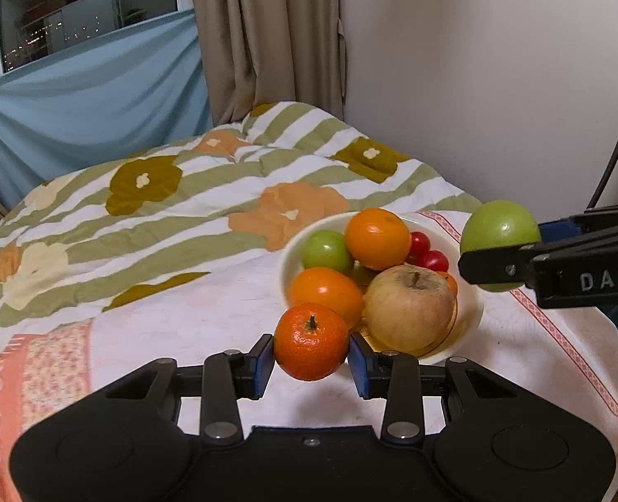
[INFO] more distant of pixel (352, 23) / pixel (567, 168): pixel (352, 23)
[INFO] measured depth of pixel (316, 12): 1067 millimetres
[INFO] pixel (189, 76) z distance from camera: 1158 millimetres
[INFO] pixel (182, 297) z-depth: 308 millimetres
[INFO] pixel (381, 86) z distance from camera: 1130 millimetres
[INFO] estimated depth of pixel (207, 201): 744 millimetres
